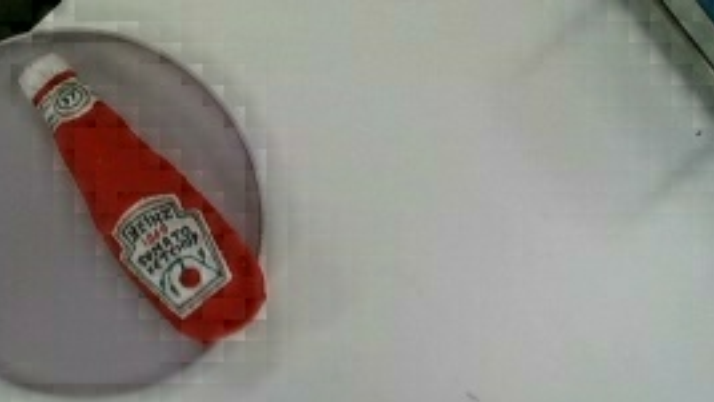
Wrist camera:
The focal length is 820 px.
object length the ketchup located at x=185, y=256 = 20.8 cm
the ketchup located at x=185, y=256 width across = 5.7 cm
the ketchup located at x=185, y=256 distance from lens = 49.6 cm
